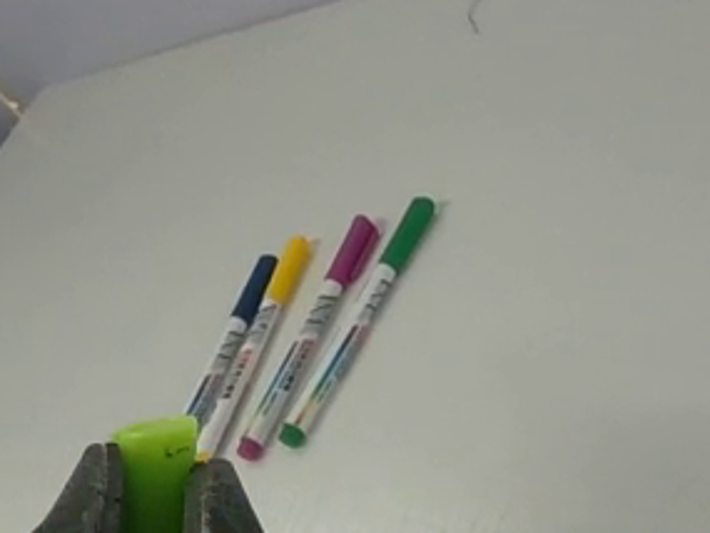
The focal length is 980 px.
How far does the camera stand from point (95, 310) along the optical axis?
1.963 feet

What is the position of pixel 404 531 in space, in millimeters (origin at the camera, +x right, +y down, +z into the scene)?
(19, 102, 377)

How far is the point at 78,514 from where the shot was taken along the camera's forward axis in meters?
0.110

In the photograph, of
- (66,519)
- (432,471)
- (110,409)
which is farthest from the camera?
(110,409)

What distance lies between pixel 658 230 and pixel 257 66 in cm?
36.3

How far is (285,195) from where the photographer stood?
1.881 ft

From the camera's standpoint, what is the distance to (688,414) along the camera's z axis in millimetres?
354

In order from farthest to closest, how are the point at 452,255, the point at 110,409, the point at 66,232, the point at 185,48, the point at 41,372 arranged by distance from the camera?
the point at 185,48 > the point at 66,232 > the point at 41,372 > the point at 110,409 > the point at 452,255

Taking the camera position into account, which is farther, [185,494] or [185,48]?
[185,48]

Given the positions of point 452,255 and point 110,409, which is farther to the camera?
point 110,409

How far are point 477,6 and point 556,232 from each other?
0.682 feet

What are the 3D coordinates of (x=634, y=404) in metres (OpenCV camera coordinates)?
(0.099, 0.050, 0.367)

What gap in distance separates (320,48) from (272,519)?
357 millimetres

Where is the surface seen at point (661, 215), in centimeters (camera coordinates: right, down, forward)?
(12.3, -2.0, 42.2)

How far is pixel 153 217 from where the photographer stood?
637 millimetres

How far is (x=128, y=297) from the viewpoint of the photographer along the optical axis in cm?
58.8

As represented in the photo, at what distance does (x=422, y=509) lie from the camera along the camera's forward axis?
38.0 centimetres

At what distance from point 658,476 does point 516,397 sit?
0.224 ft

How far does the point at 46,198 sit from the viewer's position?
745 millimetres

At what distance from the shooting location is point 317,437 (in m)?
0.432

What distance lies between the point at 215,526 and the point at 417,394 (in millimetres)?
319

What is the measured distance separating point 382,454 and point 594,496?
0.302 feet

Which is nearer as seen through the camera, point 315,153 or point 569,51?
point 569,51
